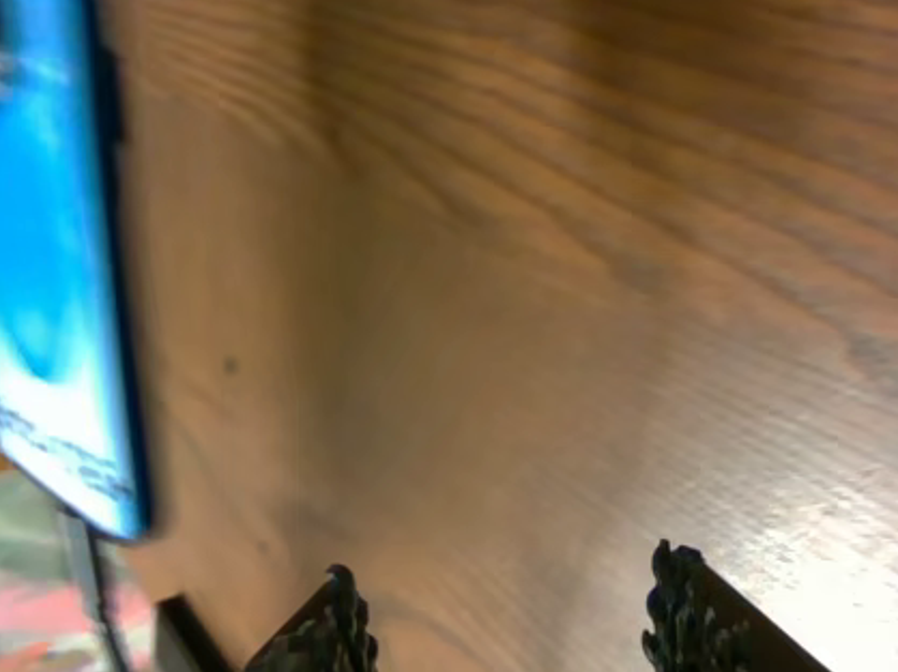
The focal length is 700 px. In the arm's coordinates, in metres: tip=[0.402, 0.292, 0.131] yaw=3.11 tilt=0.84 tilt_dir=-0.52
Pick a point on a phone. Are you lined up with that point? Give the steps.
Phone: at (29, 174)
Spot straight below the gripper: (839, 474)
Gap right in the image ≈ -0.077 m
Gap up in the image ≈ 0.066 m
Image right, in the arm's axes = (cos(yaw), sin(yaw)) = (cos(3.11), sin(3.11)) = (-1.000, 0.032)
Image up, in the arm's axes = (-sin(yaw), cos(yaw)) = (-0.032, -1.000)
Move = gap right · image right + gap up · image up = -0.077 · (-1.000, 0.032) + 0.066 · (-0.032, -1.000) = (0.075, -0.068) m
Goal = tip + move = (0.402, 0.292) + (0.075, -0.068) = (0.477, 0.224) m
Distance to move = √(0.075² + (-0.068)²) = 0.101 m
Lined up (within 0.02 m)? 0.101 ≥ 0.02, so no
